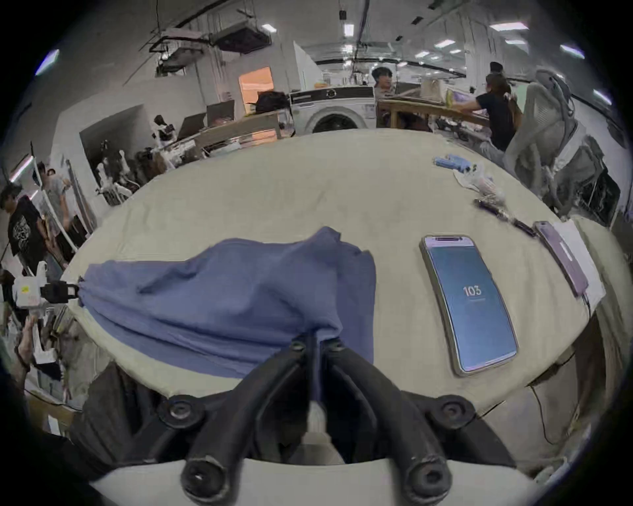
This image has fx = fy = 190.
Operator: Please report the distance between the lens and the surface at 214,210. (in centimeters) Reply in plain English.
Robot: The depth of the surface at 214,210 is 33.6 cm.
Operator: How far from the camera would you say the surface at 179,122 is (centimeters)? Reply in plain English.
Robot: The estimated depth of the surface at 179,122 from the camera is 336.1 cm.
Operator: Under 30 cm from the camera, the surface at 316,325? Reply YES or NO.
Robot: YES
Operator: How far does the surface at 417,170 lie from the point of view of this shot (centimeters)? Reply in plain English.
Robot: Relative to the camera, the surface at 417,170 sits at a depth of 35.4 cm.
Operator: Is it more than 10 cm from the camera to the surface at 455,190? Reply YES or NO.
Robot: YES
